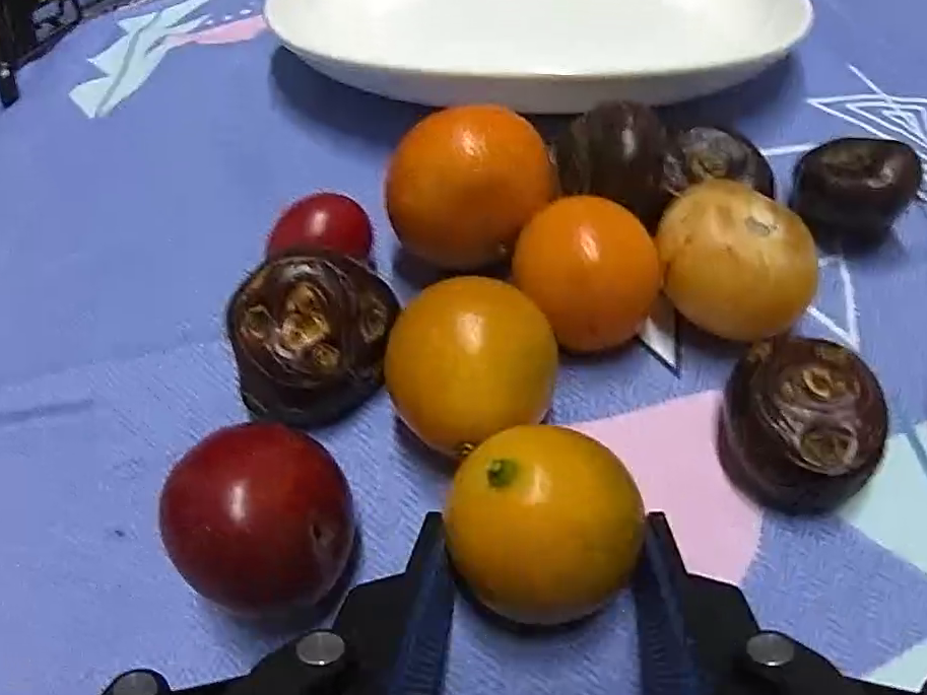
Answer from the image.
Measured from the camera, the red fruit @ (x=255, y=509) is 4 inches away.
Of the yellow fruit @ (x=542, y=514) and the white plate @ (x=531, y=10), the more remote from the camera is the white plate.
The distance of the yellow fruit @ (x=542, y=514) from the orange fruit @ (x=469, y=176) is about 3 inches.
